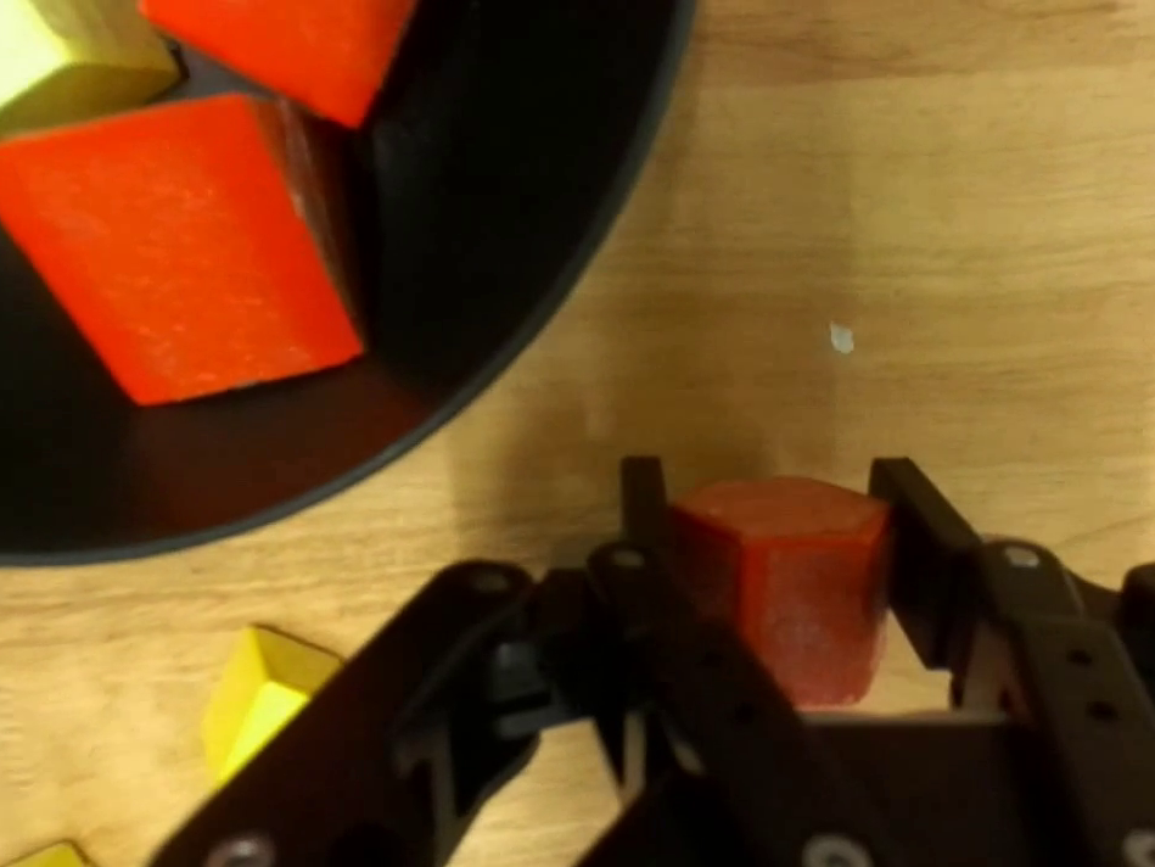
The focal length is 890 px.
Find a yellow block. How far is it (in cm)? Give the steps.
Position in the image: (279, 671)
Edges: (204, 741), (300, 641)
Size in the image = sqrt((300 - 204)^2 + (741 - 641)^2) = 139 px
Actual size ≈ 2.8 cm
Depth = focal length * actual size / size in the image = 890 * 2.8 / 139 = 17.9 cm
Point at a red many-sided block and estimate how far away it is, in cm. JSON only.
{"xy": [310, 46], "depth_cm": 13.1}
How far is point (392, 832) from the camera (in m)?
0.080
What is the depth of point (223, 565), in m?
0.184
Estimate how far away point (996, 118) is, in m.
0.168
